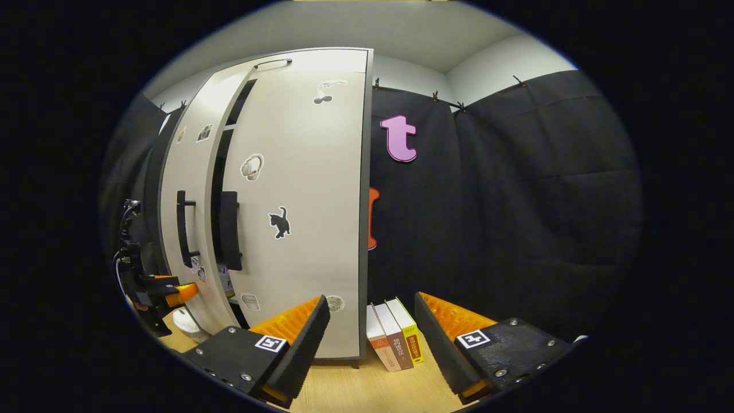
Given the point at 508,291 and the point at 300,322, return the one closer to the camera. The point at 300,322
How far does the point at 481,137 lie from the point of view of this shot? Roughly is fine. 32 inches
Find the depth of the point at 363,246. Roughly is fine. 12 inches
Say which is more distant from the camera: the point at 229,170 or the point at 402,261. The point at 402,261
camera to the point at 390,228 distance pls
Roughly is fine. 31 inches
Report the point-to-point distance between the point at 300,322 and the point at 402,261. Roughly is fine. 29 inches
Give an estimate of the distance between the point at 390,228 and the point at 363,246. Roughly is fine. 19 inches
